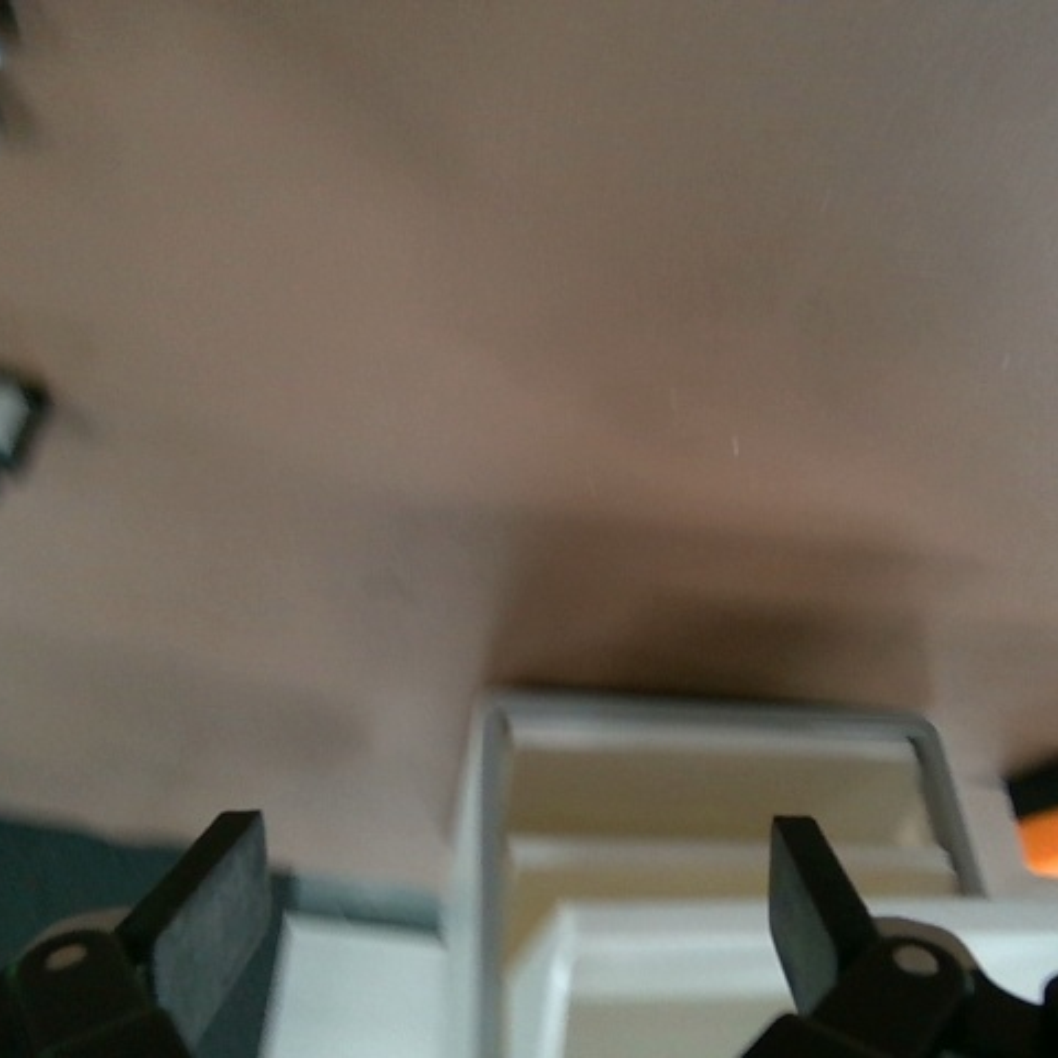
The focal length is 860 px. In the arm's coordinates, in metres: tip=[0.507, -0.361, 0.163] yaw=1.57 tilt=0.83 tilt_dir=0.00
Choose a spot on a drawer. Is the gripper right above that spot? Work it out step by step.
Drawer: pixel (699, 763)
Spot straight below the gripper: (531, 303)
Offset right in the picture ≈ 0.087 m
Offset up in the picture ≈ -0.329 m
Picture right, in the arm's axes = (cos(yaw), sin(yaw)) = (cos(1.57), sin(1.57)) = (0.001, 1.000)
Picture up, in the arm's axes = (-sin(yaw), cos(yaw)) = (-1.000, 0.001)
Move = offset right * picture right + offset up * picture up = 0.087 * (0.001, 1.000) + (-0.329) * (-1.000, 0.001) = (0.329, 0.087) m
Goal = tip + move = (0.507, -0.361) + (0.329, 0.087) = (0.836, -0.274) m
Length of the move = sqrt(0.329^2 + 0.087^2) = 0.340 m
Lined up (within 0.02 m)? 0.340 >= 0.02, so no
